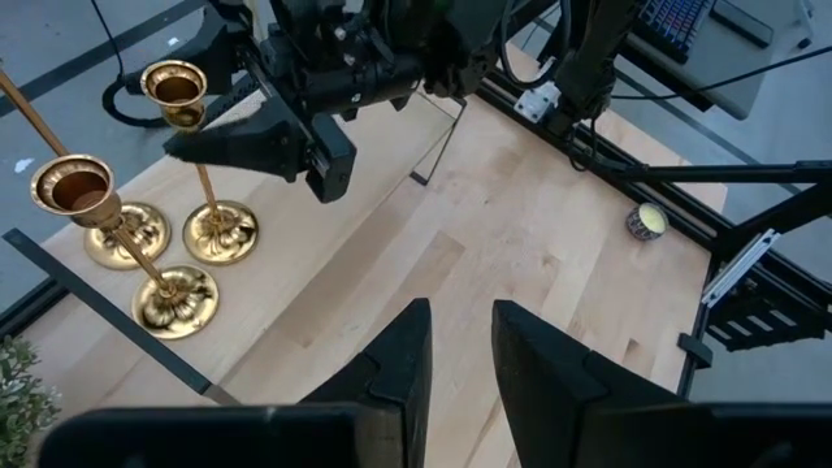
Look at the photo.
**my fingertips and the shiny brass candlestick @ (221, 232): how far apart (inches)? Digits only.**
13.2

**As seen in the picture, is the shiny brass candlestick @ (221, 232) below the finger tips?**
no

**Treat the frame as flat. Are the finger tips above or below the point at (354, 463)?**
above

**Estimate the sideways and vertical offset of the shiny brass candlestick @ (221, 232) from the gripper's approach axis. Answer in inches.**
7.6 to the left and 2.8 down

